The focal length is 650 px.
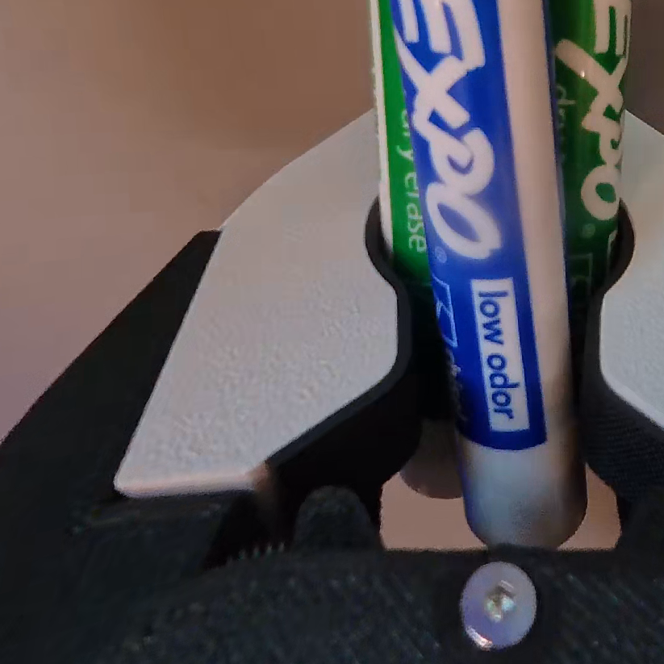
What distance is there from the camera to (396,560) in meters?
0.059

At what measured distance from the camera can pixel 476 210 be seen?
0.068 metres

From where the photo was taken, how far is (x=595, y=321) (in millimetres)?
77

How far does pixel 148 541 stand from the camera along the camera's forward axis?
0.230 feet

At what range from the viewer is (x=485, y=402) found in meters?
0.083

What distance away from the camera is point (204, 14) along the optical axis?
0.454 ft

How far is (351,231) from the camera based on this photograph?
9.5 centimetres
